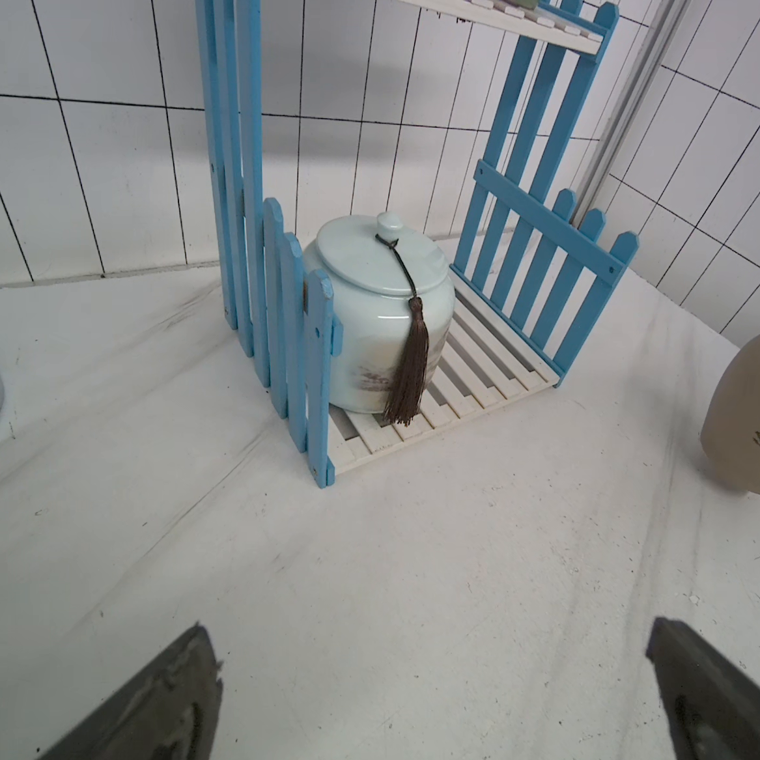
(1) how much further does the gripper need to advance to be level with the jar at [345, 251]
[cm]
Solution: Along where the gripper points, the separation between its tips and the jar at [345, 251] is 24.1cm.
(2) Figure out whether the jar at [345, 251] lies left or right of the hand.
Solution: Aligning the TCP with the jar at [345, 251] requires a shift to the left.
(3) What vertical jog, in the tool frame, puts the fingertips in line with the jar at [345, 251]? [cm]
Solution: The up/down move of the end effector in its own frame that lines it up with the jar at [345, 251] is 3.4cm up.
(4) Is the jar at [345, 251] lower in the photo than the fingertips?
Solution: No.
